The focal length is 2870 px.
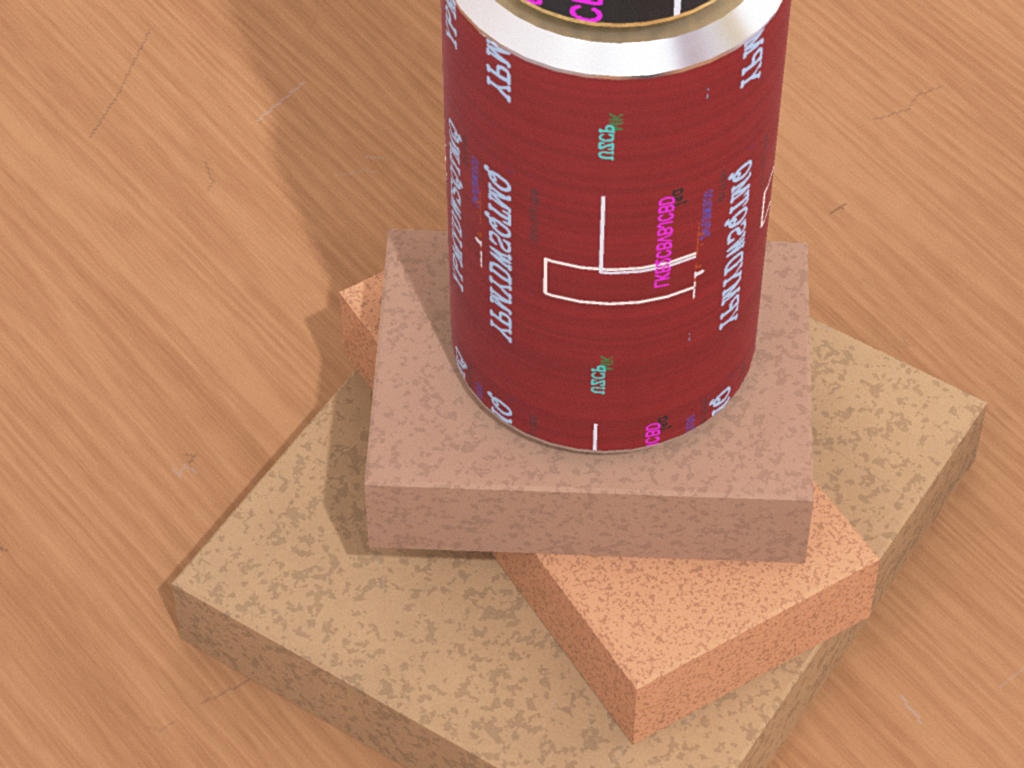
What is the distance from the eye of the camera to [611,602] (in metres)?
0.61

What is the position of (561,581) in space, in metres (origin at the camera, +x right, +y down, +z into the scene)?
(0.011, 0.042, 0.616)

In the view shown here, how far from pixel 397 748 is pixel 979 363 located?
0.18 meters

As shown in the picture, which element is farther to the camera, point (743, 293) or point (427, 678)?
point (427, 678)

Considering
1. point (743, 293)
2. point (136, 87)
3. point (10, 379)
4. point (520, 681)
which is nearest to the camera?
point (743, 293)

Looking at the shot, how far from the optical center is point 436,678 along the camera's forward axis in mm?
630

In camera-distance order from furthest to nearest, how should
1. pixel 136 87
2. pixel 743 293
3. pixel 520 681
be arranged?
pixel 136 87 > pixel 520 681 > pixel 743 293

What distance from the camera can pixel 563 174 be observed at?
534 mm

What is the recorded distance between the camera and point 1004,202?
2.451 feet

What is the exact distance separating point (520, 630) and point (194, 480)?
0.10m

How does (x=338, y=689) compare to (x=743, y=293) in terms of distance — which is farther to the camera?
(x=338, y=689)

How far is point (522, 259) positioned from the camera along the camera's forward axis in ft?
1.83

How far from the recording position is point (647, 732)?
2.028ft

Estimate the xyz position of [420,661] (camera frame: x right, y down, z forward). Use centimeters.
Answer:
(-2.0, 6.1, 63.3)

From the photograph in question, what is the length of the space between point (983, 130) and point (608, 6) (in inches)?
11.06

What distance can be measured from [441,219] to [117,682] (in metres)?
0.16

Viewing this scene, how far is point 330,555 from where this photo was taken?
0.65 meters

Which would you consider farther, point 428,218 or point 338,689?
point 428,218

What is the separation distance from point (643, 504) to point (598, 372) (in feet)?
0.12

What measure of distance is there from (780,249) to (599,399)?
76mm

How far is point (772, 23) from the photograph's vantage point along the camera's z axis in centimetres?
52.2

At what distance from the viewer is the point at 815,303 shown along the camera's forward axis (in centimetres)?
72.6

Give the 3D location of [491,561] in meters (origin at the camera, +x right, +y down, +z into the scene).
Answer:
(-0.005, 0.040, 0.649)
